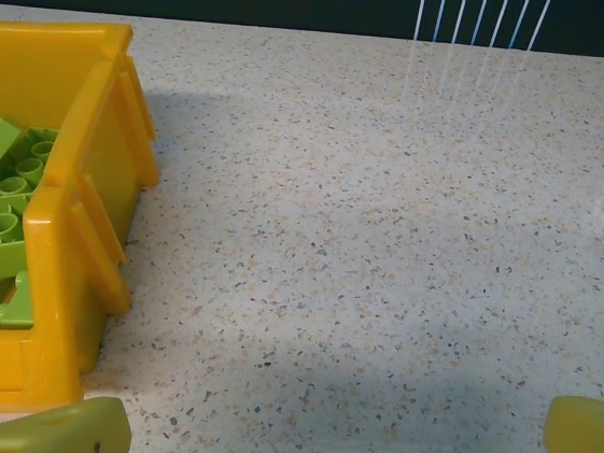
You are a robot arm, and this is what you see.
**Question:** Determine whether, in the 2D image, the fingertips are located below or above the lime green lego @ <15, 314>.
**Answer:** Below

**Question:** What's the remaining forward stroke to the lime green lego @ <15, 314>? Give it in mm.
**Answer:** 62 millimetres

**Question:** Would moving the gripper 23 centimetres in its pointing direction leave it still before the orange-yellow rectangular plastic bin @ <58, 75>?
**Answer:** No

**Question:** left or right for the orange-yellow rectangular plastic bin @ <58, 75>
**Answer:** Left

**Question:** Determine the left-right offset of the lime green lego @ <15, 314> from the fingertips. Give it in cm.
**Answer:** Left 11.8 centimetres

